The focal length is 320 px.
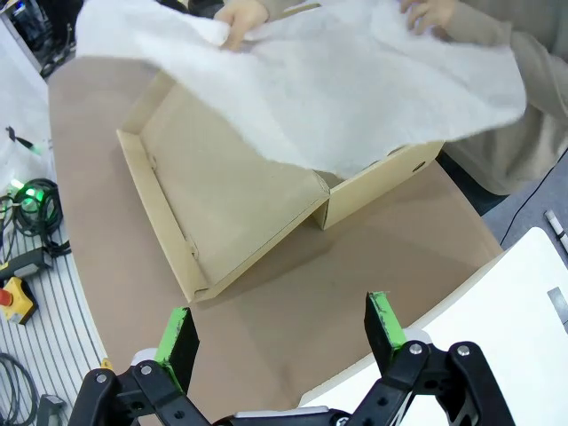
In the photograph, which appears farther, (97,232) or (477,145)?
(477,145)

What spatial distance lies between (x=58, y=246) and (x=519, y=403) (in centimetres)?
90.0

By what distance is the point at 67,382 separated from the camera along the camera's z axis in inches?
19.44

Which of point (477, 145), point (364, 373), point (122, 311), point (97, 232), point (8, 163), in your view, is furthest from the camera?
point (8, 163)

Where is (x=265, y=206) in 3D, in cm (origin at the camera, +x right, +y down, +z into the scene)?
(-2.2, -1.5, 37.5)

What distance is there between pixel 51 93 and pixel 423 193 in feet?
2.854

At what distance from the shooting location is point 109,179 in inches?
19.93

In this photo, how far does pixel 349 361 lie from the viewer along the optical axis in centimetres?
38.1

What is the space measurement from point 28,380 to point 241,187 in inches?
26.18

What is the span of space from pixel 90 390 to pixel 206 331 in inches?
13.63

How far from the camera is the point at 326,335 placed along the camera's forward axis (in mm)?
396

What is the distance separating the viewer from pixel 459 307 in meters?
0.265

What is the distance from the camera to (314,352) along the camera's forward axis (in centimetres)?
38.9

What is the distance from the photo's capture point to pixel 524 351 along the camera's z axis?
0.974ft

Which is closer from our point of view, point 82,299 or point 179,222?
point 179,222

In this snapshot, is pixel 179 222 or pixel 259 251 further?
pixel 179 222

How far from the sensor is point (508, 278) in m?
0.272

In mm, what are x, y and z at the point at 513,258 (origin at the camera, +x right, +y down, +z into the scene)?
(241, 41, 278)

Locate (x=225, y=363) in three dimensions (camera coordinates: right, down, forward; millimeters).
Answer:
(-77, 189, 389)

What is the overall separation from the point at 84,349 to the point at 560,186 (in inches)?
82.61

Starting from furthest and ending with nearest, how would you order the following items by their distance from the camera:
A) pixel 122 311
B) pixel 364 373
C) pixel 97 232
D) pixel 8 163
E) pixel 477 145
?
pixel 8 163 → pixel 477 145 → pixel 97 232 → pixel 122 311 → pixel 364 373

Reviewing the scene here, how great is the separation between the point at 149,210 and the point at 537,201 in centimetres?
169.9

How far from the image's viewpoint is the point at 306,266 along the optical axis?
0.433m
